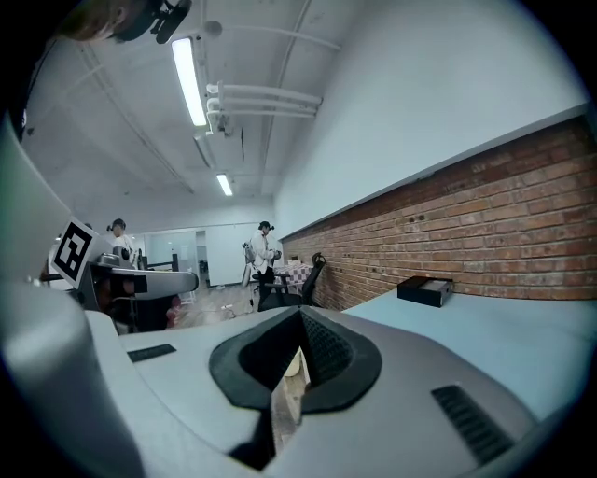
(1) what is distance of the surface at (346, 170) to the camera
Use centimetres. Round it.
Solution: 114 centimeters
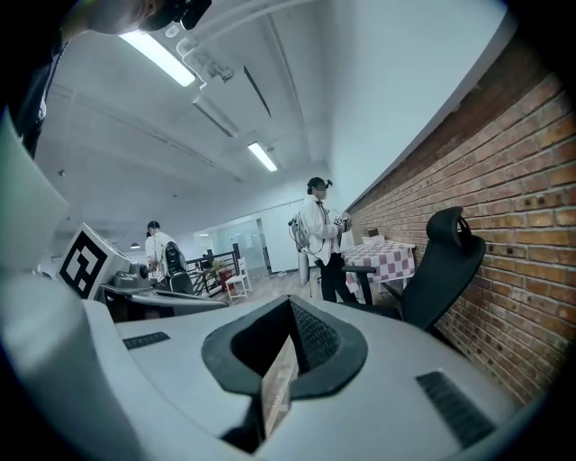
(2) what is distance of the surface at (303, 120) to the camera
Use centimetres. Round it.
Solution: 217 centimeters
